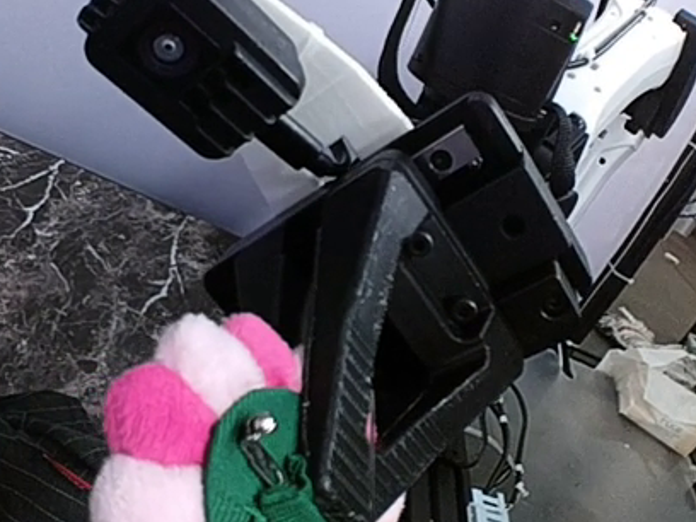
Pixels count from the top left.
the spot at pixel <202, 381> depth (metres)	0.083
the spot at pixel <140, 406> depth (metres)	0.075
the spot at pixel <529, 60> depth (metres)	0.203
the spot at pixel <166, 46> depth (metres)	0.128
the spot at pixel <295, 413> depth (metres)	0.098
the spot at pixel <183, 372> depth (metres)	0.082
